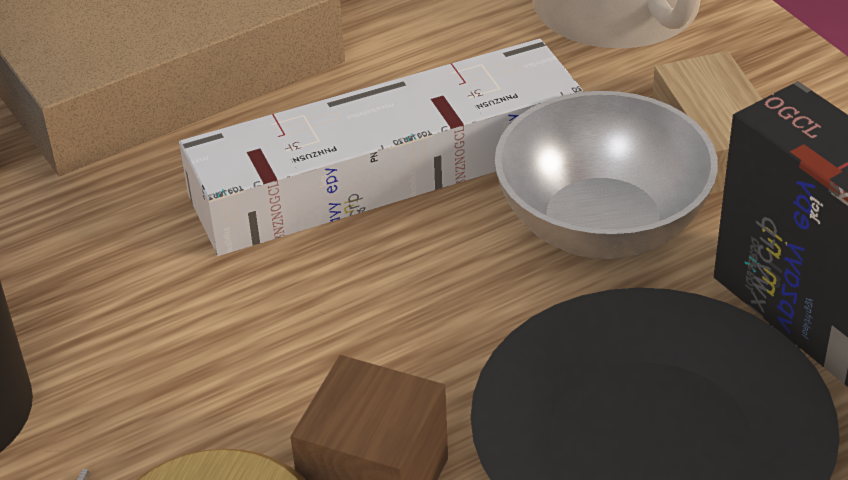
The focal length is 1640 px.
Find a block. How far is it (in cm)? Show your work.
Pixel: (372, 426)
Edge pixels: (302, 417), (446, 417)
Apparent size = 446 - 302 = 144 px
Actual size: about 5.8 cm
Depth = focal length * actual size / apparent size = 1640 * 5.8 / 144 = 66.1 cm
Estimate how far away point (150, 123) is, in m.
0.815
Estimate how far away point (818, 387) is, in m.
0.664
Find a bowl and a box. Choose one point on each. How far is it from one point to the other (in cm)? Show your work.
Bowl: at (605, 172), depth: about 78.3 cm
Box: at (364, 146), depth: about 75.7 cm
Offset in the image plane: about 11.5 cm
Depth offset = 78.3 - 75.7 = 2.6 cm
Distance = sqrt(offset in the image plane^2 + depth offset^2) = sqrt(11.5^2 + 2.6^2) = 11.8 cm
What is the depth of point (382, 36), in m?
0.881
